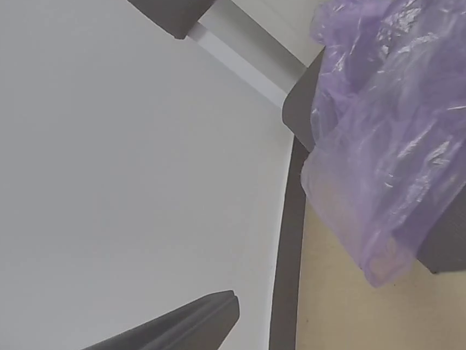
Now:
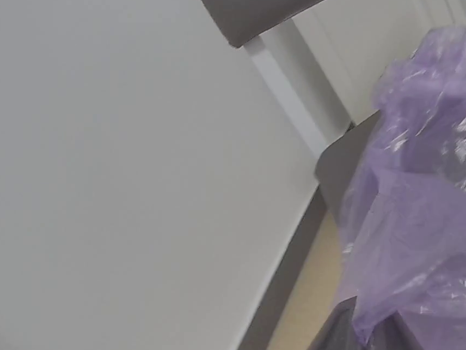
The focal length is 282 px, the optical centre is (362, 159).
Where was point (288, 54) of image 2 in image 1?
[230, 26]
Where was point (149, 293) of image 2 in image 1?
[181, 276]
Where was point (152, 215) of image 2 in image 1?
[159, 210]
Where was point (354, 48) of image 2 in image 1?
[287, 0]
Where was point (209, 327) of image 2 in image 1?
[242, 288]
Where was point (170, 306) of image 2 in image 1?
[202, 281]
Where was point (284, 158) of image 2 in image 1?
[257, 121]
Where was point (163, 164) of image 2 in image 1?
[152, 163]
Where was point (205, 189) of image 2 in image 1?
[196, 172]
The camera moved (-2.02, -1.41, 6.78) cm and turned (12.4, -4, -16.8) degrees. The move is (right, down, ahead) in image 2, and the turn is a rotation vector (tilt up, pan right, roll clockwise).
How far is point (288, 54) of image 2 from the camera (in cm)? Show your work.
In image 1: (230, 26)
Lens distortion: too large to triangulate
Depth by eye ≈ 80.2 cm
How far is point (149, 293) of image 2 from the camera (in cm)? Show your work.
In image 1: (181, 276)
Lens distortion: too large to triangulate
Depth by eye ≈ 45.7 cm
